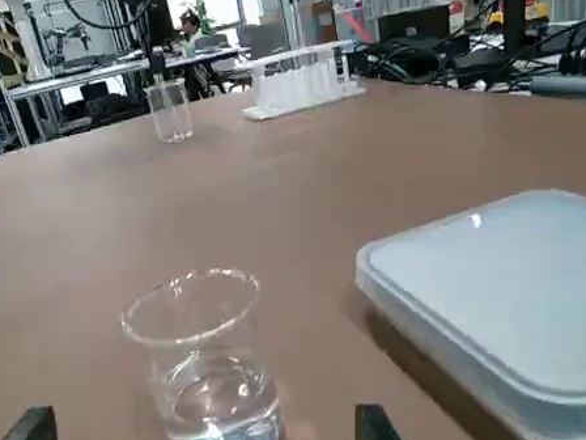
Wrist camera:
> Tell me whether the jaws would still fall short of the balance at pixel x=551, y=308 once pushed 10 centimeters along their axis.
No.
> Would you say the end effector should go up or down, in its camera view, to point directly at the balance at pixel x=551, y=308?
Up.
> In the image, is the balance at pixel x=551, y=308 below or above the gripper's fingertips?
Above.
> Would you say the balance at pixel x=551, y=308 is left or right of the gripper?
Right.
